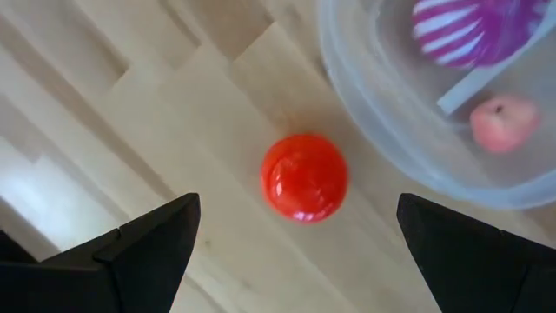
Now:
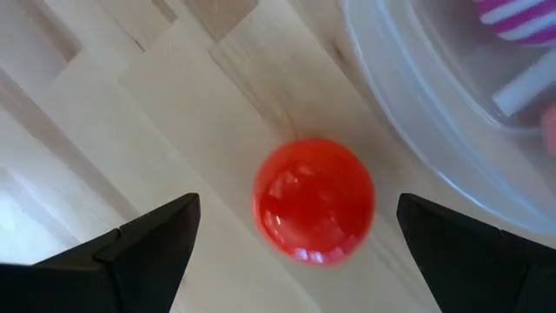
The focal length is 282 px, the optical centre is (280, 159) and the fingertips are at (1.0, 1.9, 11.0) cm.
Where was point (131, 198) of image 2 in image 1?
[167, 180]
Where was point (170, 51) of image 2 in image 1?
[196, 69]
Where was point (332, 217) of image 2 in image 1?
[318, 191]
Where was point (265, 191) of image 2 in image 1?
[270, 174]
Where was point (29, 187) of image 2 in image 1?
[88, 173]
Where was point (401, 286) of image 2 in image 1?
[370, 240]
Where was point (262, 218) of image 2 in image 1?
[269, 189]
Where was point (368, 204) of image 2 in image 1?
[344, 182]
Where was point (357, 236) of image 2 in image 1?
[336, 203]
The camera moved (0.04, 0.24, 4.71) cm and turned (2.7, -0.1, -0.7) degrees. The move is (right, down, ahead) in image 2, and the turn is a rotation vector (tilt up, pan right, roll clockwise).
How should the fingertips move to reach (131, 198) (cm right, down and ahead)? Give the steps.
Same point in image 1: (167, 180)
Lens distortion: small
With the camera's turn undone = (167, 180) rotated by (-2.7, 0.1, 0.7) degrees = (167, 192)
Shift in x = 167 - 131 = 36 px
Pixels from centre = 167 - 280 = -113 px
Depth = (focal length * move right - pixels from centre * move ahead) / shift = (282 * 0.04 - (-113) * 4.71) / 36 = (11.28 - (-532.23)) / 36 = 543.51 / 36 = 15.1 cm
Right of the camera = (x - centre x) * depth / focal length = (131 - 280) * 15.1 / 282 = -8.0 cm
Down from the camera = (y - centre y) * depth / focal length = (198 - 159) * 15.1 / 282 = 2.1 cm
From the fingertips = (right, down, depth) - fingertips = (-8.0, 2.1, 15.1) - (1.0, 1.9, 11.0) = (-9.0, 0.2, 4.1) cm
Would the fingertips close on that exact spot? no
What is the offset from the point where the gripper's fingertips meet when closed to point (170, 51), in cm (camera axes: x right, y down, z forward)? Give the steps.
Same point in image 1: (196, 69)
Lens distortion: small
With the camera's turn undone = (196, 69) rotated by (-2.7, 0.1, 0.7) degrees = (199, 82)
Shift in y = 82 - 51 = 31 px
Pixels from centre = 82 - 159 = -77 px
Depth = (focal length * move down - pixels from centre * move ahead) / shift = (282 * 0.24 - (-77) * 4.71) / 31 = (67.68 - (-362.67)) / 31 = 430.35 / 31 = 13.9 cm
Right of the camera = (x - centre x) * depth / focal length = (170 - 280) * 13.9 / 282 = -5.4 cm
Down from the camera = (y - centre y) * depth / focal length = (51 - 159) * 13.9 / 282 = -5.3 cm
From the fingertips = (right, down, depth) - fingertips = (-5.4, -5.3, 13.9) - (1.0, 1.9, 11.0) = (-6.4, -7.2, 2.9) cm
Would the fingertips close on that exact spot? no
